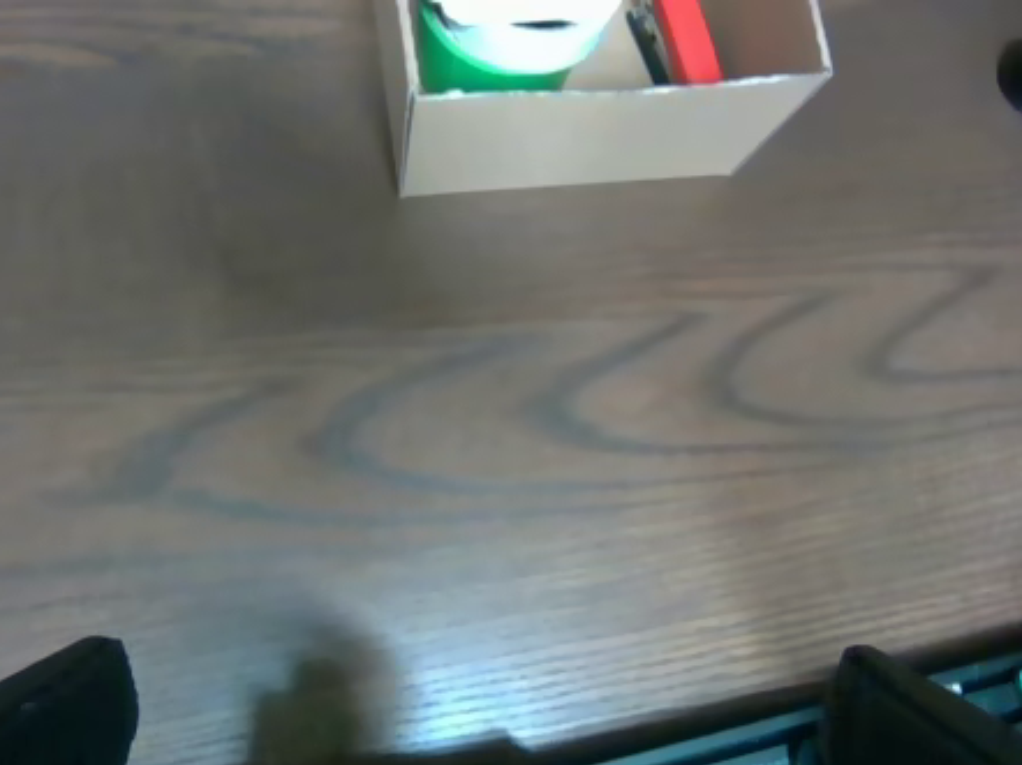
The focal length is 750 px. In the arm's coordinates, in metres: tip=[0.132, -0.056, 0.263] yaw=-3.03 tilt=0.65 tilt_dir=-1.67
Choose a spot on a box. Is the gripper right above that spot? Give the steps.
Box: pixel (600, 130)
Where the gripper would land: (385, 588)
Offset right in the picture: about 0.091 m
Offset up in the picture: about 0.210 m
Picture right, in the arm's axes = (cos(yaw), sin(yaw)) = (cos(-3.03), sin(-3.03)) = (-0.994, -0.111)
Picture up, in the arm's axes = (-sin(yaw), cos(yaw)) = (0.111, -0.994)
Move = offset right * picture right + offset up * picture up = 0.091 * (-0.994, -0.111) + 0.210 * (0.111, -0.994) = (-0.067, -0.219) m
New position = tip + move = (0.132, -0.056) + (-0.067, -0.219) = (0.065, -0.275) m
Distance to move = sqrt((-0.067)^2 + (-0.219)^2) = 0.229 m
Lined up (within 0.02 m)? 0.229 >= 0.02, so no
